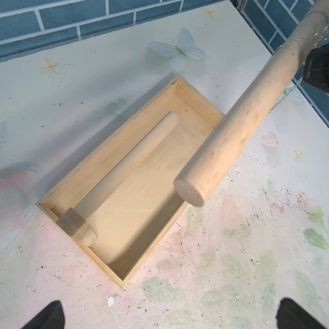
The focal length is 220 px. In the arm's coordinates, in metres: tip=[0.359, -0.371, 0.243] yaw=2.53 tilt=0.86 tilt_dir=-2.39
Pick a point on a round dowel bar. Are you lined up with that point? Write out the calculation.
Round dowel bar: pixel (247, 112)
Going straight down, the gripper lands at: (132, 278)
Error right in the picture ~ 0.037 m
Error up in the picture ~ 0.083 m
Picture right, in the arm's axes = (cos(yaw), sin(yaw)) = (cos(2.53), sin(2.53)) = (-0.819, 0.574)
Picture up, in the arm's axes = (-sin(yaw), cos(yaw)) = (-0.574, -0.819)
Move = error right * picture right + error up * picture up = 0.037 * (-0.819, 0.574) + 0.083 * (-0.574, -0.819) = (-0.078, -0.047) m
Target = tip + move = (0.359, -0.371) + (-0.078, -0.047) = (0.281, -0.418) m
Distance to move = sqrt((-0.078)**2 + (-0.047)**2) = 0.091 m
Lined up (within 0.02 m)? 0.091 >= 0.02, so no
